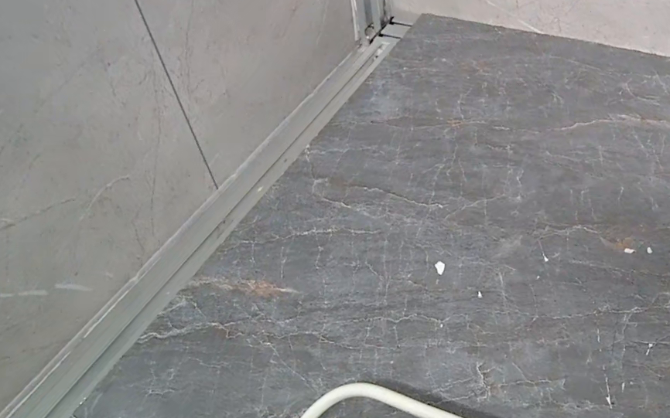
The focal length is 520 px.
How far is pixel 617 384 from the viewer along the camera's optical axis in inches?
9.88

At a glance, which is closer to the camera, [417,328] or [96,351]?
[417,328]

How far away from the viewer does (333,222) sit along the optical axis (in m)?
0.387

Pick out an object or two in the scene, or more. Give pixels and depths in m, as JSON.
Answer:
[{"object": "dark grey veined counter", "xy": [549, 208], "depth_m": 0.357}]

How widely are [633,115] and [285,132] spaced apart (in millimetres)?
330

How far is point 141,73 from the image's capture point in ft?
1.428

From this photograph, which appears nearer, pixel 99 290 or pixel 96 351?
pixel 96 351

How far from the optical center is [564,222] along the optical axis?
344 mm

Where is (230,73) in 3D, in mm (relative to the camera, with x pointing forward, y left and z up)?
(506, 79, 104)

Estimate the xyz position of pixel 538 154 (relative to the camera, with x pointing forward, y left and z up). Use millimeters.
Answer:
(402, -163, 43)

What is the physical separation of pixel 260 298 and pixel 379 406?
0.356 feet

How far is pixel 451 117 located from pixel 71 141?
0.268m

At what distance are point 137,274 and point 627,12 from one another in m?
0.508

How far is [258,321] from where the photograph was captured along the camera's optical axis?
1.105 feet

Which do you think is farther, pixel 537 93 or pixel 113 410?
pixel 537 93

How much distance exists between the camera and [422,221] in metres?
0.373

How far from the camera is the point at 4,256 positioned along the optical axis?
1.237 ft

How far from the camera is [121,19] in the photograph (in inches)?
16.32
